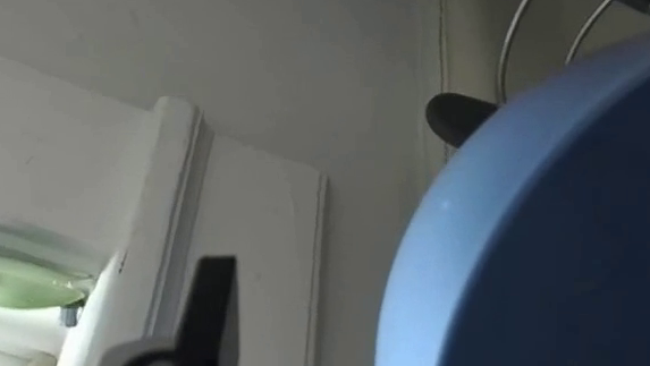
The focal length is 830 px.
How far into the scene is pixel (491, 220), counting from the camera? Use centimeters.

16.0 cm

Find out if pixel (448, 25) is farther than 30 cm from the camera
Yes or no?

yes

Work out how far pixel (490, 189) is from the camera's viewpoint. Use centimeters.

16.7 cm

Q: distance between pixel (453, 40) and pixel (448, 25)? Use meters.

0.017 m

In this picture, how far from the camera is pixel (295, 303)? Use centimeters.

38.4 cm

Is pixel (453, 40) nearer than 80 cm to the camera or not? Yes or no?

yes

